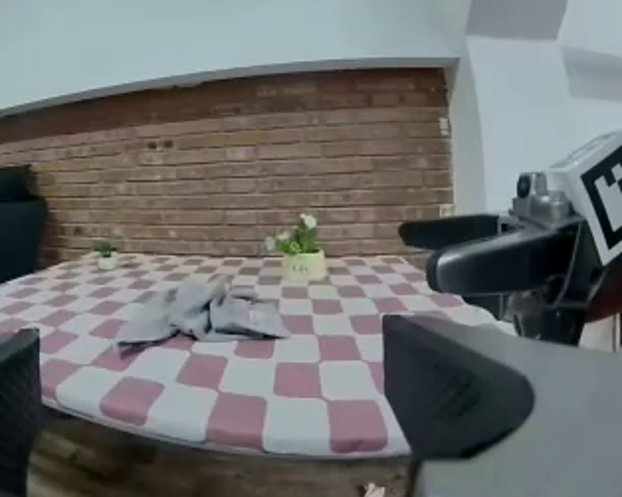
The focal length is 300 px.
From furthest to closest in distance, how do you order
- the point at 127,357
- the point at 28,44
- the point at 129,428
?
the point at 28,44 → the point at 127,357 → the point at 129,428

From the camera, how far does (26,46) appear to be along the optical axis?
708 mm

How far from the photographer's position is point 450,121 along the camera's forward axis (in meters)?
1.070

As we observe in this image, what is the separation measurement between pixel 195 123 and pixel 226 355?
0.881 metres

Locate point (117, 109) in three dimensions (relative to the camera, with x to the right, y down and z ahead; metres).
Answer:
(-0.776, -0.556, 0.951)

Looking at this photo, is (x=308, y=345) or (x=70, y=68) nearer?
(x=308, y=345)

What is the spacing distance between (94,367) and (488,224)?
532 mm

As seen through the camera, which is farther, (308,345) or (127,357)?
(308,345)

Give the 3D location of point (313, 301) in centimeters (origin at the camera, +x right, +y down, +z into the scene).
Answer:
(0.8, 12.5, 72.7)

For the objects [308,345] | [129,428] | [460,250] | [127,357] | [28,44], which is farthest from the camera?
[28,44]

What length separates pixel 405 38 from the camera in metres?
0.871

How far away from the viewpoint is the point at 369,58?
88.2 centimetres

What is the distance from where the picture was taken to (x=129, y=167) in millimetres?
1009

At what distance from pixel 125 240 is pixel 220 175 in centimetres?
49.4

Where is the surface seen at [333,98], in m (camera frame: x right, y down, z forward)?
(0.107, -0.538, 1.023)

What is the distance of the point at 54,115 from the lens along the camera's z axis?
919mm

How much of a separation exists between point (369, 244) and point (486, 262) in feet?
3.167

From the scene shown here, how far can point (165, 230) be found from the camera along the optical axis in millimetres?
1074

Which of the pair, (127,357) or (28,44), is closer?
(127,357)

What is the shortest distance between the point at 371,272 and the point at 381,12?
0.853 m

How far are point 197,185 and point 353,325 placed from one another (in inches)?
30.33

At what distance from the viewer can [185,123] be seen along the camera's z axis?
3.261ft

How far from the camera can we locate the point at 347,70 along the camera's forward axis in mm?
1006
